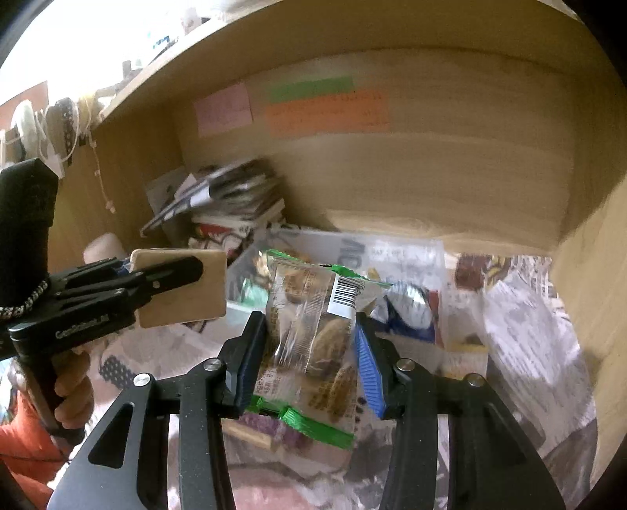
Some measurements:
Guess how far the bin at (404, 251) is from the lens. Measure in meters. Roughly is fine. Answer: 0.39 metres
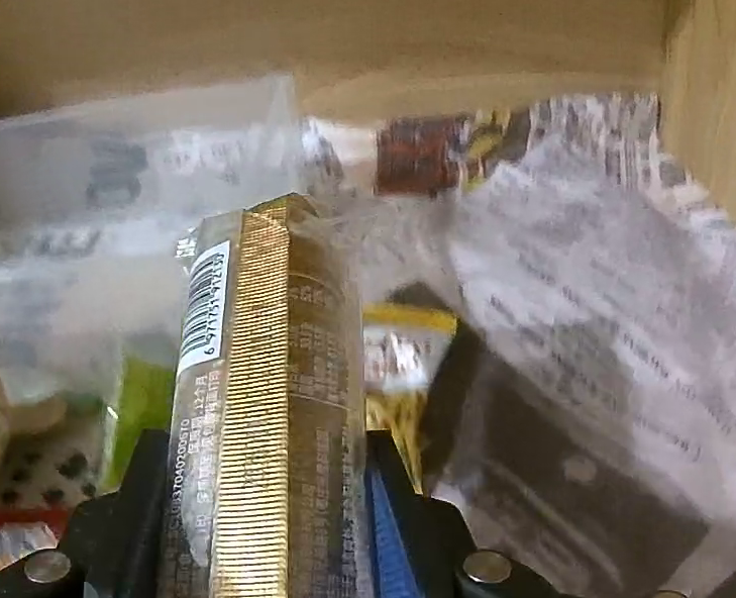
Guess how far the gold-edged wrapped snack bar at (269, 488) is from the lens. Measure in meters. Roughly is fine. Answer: 0.09 metres
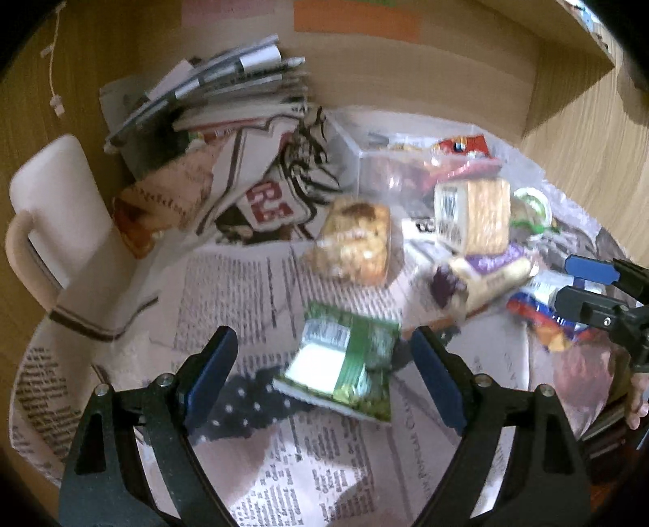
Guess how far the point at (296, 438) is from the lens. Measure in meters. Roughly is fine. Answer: 0.10 metres
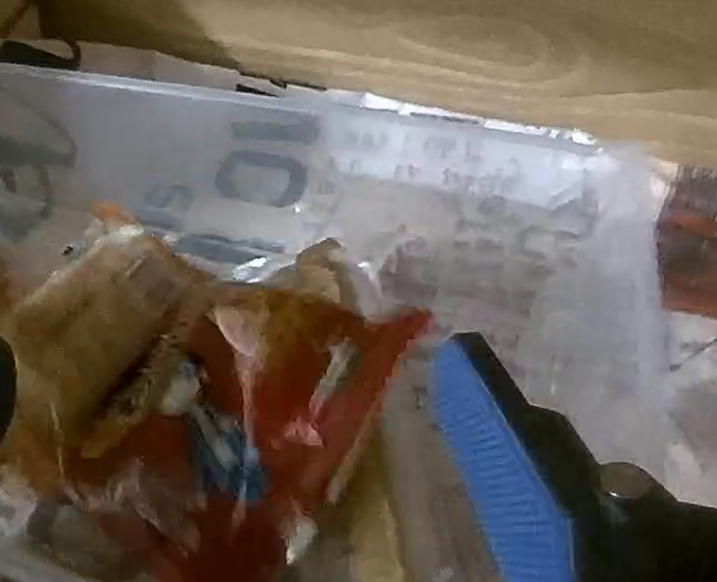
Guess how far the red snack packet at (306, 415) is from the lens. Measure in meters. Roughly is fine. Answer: 0.15 metres
